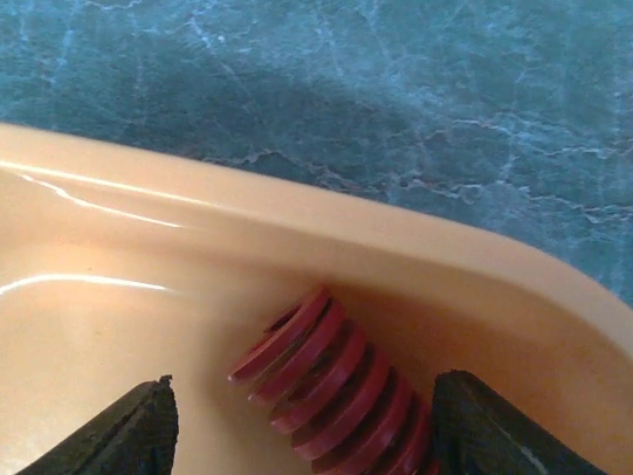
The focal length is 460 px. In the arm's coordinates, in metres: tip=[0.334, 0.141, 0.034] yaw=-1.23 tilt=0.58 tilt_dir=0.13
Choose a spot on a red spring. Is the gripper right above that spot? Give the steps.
Red spring: pixel (350, 408)
Where the gripper would land: (292, 400)
Error right in the image ≈ 0.010 m
Error up in the image ≈ 0.001 m
Image right, in the arm's axes = (cos(yaw), sin(yaw)) = (cos(-1.23), sin(-1.23)) = (0.334, -0.942)
Image up, in the arm's axes = (-sin(yaw), cos(yaw)) = (0.942, 0.334)
Move = error right · image right + error up · image up = 0.010 · (0.334, -0.942) + 0.001 · (0.942, 0.334) = (0.004, -0.009) m
New position = tip + move = (0.334, 0.141) + (0.004, -0.009) = (0.338, 0.132) m
Length of the move = √(0.004² + (-0.009)²) = 0.010 m
Lined up (within 0.02 m)? 0.010 < 0.02, so yes
